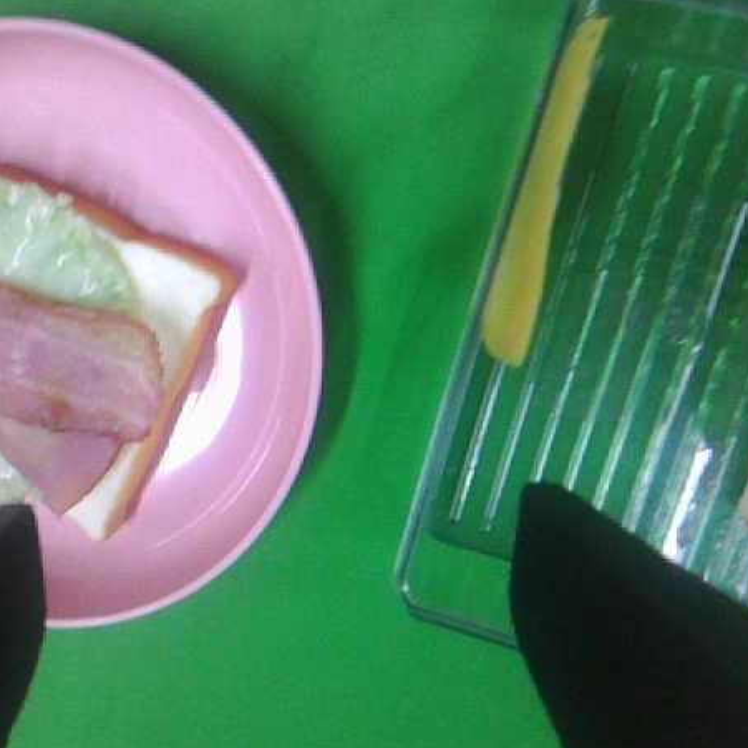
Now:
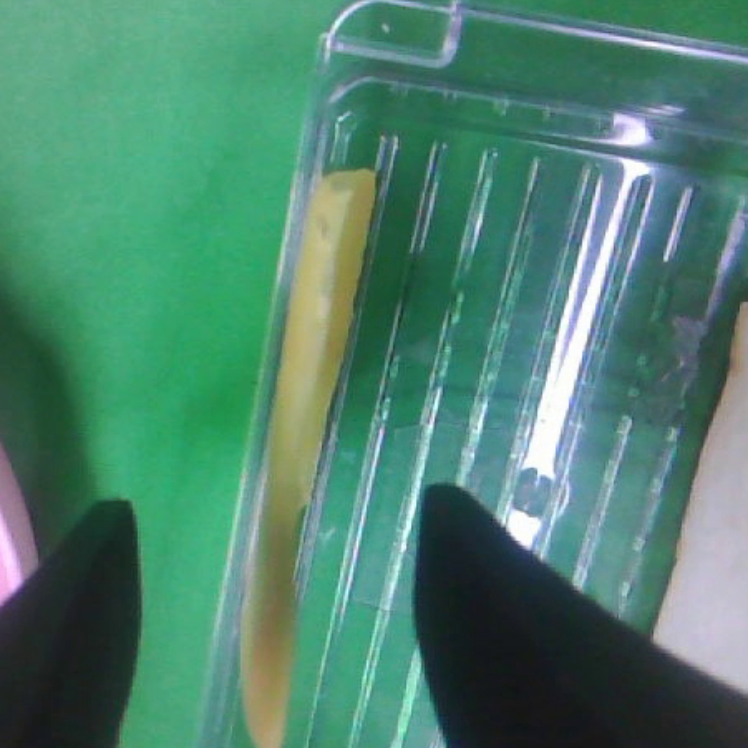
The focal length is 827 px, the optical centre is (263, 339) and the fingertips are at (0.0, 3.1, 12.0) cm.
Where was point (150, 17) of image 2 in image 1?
out of view
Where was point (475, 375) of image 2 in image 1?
[640, 236]
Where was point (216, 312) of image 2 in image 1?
[456, 183]
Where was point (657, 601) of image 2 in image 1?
out of view
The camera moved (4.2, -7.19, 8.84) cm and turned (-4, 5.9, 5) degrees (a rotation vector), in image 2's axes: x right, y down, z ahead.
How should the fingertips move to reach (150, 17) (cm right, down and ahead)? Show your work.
In image 1: out of view, so can't triangulate
Depth by eye ≈ 17.9 cm
Right of the camera = (x - centre x) × depth / focal length = (150 - 263) × 17.9 / 827 = -2.4 cm
Down from the camera = (y - centre y) × depth / focal length = (17 - 339) × 17.9 / 827 = -7.0 cm
From the fingertips = (right, down, depth) - fingertips = (-2.4, -7.0, 17.9) - (0.0, 3.1, 12.0) = (-2.4, -10.1, 5.9) cm
Would the fingertips close on that exact spot? no
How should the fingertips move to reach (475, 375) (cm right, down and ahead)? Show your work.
In image 1: (640, 236)
Lens distortion: small
Without the rotation = (640, 236) rotated by (4, -5.9, -5) degrees = (533, 154)
Disparity in y = 154 - 375 = -221 px
Pixels from centre = 154 - 339 = -185 px
Depth = (focal length × move down - pixels from centre × move ahead) / disparity = (827 × (-7.19) - (-185) × 8.84) / (-221) = (-5946.13 - (-1635.4)) / (-221) = -4310.73 / (-221) = 19.5 cm
Right of the camera = (x - centre x) × depth / focal length = (475 - 263) × 19.5 / 827 = 5.0 cm
Down from the camera = (y - centre y) × depth / focal length = (375 - 339) × 19.5 / 827 = 0.8 cm
From the fingertips = (right, down, depth) - fingertips = (5.0, 0.8, 19.5) - (0.0, 3.1, 12.0) = (5.0, -2.3, 7.5) cm
Would the fingertips close on that exact spot? no
